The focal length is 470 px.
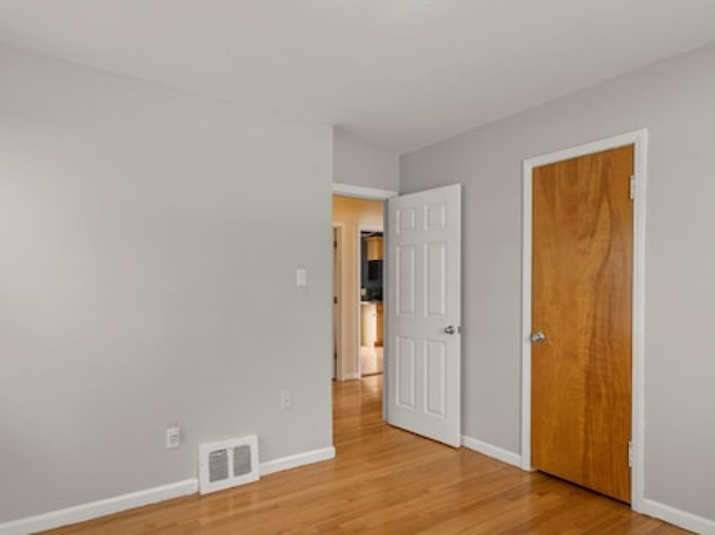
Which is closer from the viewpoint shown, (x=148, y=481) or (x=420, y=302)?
(x=148, y=481)

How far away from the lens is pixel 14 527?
2.20m

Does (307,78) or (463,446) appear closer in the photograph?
(307,78)

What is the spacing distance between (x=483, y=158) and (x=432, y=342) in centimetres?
149

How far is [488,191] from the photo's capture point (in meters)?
3.58

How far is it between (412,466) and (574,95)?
2672 mm

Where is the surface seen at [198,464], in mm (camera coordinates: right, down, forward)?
(-985, 1218, 2781)

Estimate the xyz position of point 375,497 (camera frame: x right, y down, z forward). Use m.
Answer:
(0.11, 1.39, 2.76)

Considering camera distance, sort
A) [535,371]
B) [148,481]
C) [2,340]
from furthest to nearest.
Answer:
[535,371], [148,481], [2,340]

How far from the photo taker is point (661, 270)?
261cm

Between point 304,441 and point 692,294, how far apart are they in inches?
98.8

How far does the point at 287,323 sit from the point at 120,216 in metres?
1.26

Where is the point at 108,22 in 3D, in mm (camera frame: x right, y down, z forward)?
(-1137, -1113, 2148)

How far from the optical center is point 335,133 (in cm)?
374

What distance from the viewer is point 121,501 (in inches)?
99.2

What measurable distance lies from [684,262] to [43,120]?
11.2ft

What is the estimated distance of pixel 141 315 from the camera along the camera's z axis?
264 cm

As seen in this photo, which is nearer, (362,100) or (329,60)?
(329,60)

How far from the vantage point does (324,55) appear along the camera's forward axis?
2.48 meters

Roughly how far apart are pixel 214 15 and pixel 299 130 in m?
1.26

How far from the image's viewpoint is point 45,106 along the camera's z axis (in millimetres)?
2404

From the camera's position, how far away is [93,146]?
253 cm

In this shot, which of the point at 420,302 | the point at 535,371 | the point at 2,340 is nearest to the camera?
the point at 2,340
